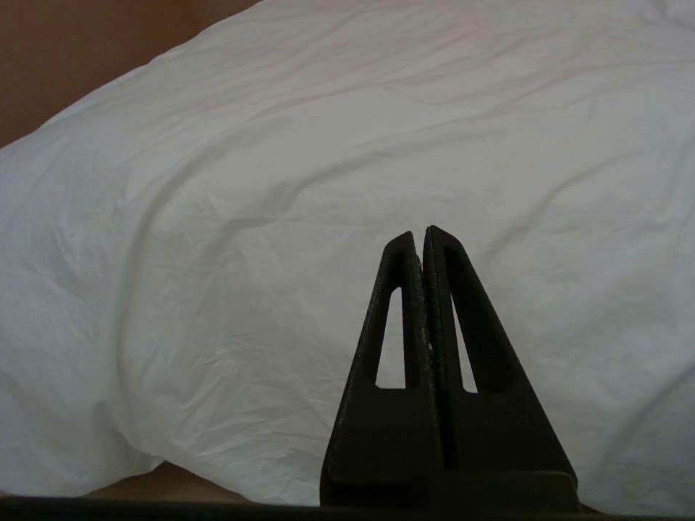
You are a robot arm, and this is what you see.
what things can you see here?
white bedding, a black gripper, a brownish wall
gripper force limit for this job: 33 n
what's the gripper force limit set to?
33 n
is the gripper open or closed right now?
closed
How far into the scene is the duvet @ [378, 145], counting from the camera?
approx. 46.4 centimetres
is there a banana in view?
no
